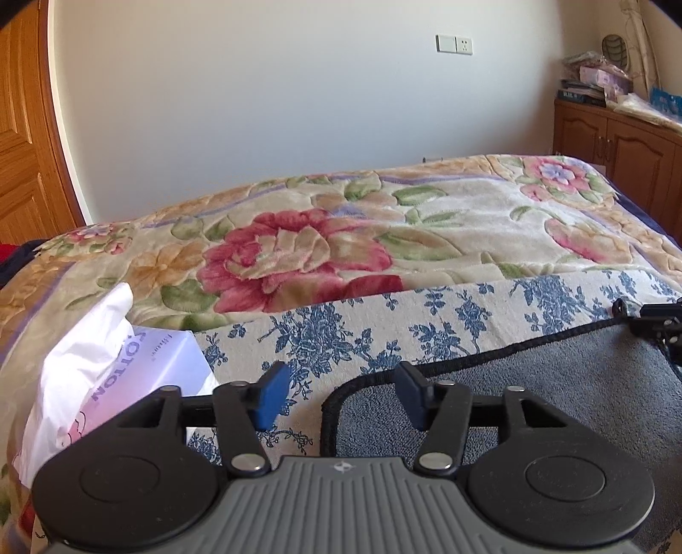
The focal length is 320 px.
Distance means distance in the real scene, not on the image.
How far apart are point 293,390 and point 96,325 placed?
142mm

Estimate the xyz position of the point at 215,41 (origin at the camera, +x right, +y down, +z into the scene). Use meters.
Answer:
(-0.545, -1.071, 0.933)

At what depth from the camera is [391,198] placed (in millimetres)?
544

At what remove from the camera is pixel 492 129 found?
49.72 inches

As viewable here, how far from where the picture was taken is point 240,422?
75 millimetres

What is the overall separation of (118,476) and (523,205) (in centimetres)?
60.8

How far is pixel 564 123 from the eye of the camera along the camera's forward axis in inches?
45.16

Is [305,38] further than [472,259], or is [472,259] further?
[305,38]

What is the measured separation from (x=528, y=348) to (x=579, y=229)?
34.7 cm

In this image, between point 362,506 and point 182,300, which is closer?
point 362,506

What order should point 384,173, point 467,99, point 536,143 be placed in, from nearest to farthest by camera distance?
point 384,173, point 467,99, point 536,143

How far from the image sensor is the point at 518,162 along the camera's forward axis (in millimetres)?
631

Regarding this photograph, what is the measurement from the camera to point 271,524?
43 mm

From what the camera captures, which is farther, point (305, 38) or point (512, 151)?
point (512, 151)

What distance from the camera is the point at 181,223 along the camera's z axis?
1.828 feet

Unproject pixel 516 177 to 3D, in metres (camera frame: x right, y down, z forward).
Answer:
(0.376, -0.257, 0.587)

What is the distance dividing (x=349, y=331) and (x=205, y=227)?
0.399m

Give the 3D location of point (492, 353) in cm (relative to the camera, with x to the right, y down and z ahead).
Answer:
(11.1, 4.4, 21.7)

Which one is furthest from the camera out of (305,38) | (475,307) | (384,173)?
(305,38)

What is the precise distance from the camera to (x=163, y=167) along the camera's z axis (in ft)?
4.062

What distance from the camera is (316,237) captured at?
456mm

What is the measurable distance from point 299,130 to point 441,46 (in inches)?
29.80

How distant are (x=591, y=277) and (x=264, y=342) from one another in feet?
1.137
